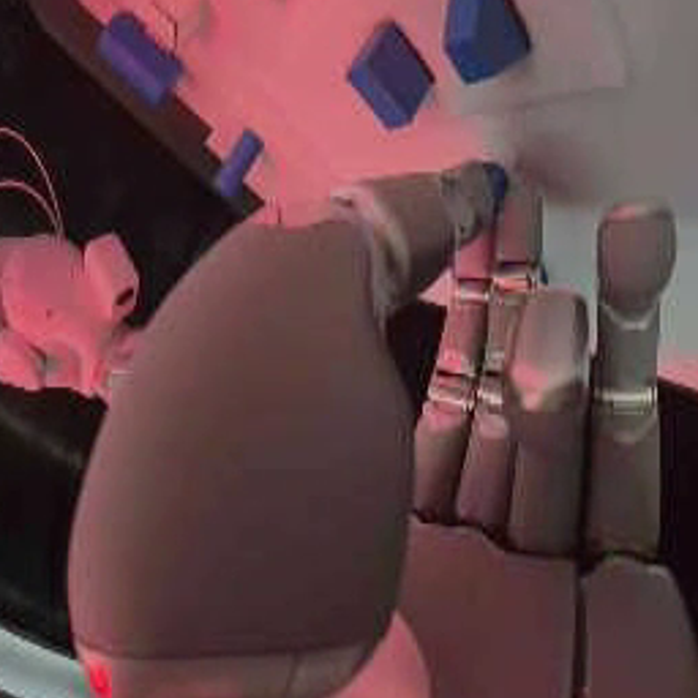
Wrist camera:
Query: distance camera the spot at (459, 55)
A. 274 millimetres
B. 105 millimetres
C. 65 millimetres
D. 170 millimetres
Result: C
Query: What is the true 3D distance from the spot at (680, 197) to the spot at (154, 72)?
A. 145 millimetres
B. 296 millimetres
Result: B
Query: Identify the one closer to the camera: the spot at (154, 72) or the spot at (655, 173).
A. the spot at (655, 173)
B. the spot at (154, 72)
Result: A
